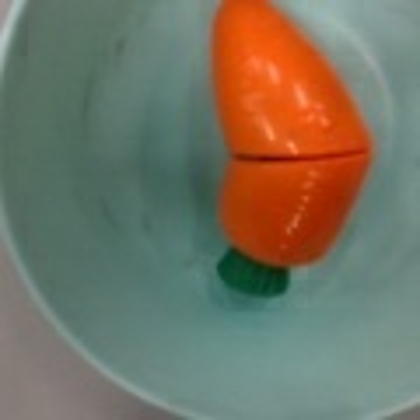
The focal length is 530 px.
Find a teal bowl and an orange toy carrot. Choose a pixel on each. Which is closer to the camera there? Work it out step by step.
Teal bowl: pixel (113, 155), depth ≈ 14.5 cm
Orange toy carrot: pixel (299, 145), depth ≈ 12.4 cm
Compare the depths: 12.4 < 14.5
Answer: orange toy carrot
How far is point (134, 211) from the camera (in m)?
0.152
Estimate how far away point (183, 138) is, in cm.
14.9
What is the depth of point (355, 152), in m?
0.126
